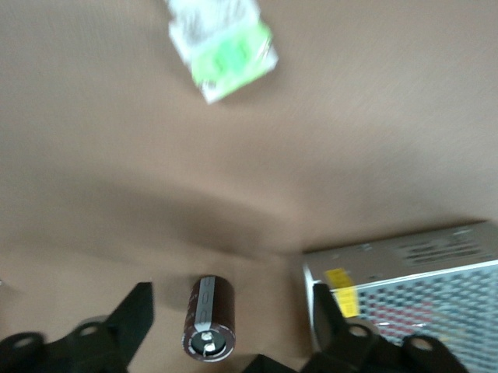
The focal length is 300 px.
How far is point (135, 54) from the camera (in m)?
0.15
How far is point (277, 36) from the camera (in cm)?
15.5
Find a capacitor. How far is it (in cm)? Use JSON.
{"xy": [208, 341], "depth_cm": 16.6}
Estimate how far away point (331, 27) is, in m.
0.15
